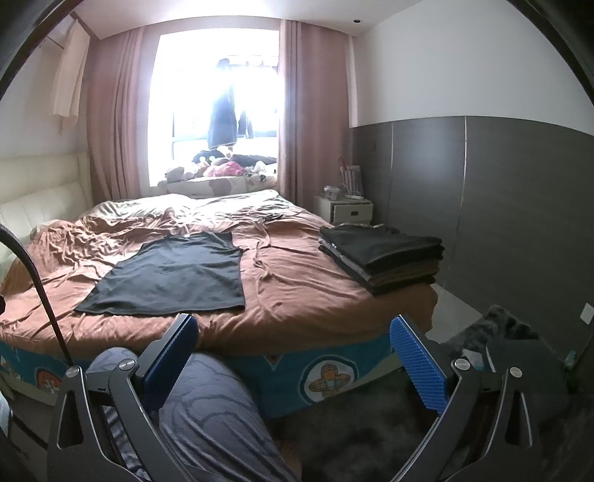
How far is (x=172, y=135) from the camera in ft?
7.353

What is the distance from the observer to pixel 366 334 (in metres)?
0.494

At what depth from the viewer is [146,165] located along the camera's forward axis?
1.637m

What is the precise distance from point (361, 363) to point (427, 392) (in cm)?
48.9

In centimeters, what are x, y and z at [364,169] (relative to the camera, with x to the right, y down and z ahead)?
(63.7, -77.3, 196.6)

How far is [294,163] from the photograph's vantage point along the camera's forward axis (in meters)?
1.941

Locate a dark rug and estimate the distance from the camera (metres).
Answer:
(371, 426), 0.519 metres

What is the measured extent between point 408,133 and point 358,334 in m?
1.567

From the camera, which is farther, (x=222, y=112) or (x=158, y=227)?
(x=222, y=112)

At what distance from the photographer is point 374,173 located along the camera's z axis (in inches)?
72.99

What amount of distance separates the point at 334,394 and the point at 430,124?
1.618 meters

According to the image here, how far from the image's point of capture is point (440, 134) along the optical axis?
3.728 ft

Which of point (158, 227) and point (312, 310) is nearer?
point (312, 310)

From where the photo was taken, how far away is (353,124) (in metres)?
1.979

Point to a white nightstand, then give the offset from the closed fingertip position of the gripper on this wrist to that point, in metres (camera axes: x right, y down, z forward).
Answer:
(347,210), offset (0.427, -0.400, 1.713)

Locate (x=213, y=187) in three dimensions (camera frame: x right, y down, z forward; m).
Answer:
(-0.722, -0.599, 1.931)

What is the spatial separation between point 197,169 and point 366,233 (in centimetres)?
196.2

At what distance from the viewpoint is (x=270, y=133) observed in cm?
247.5
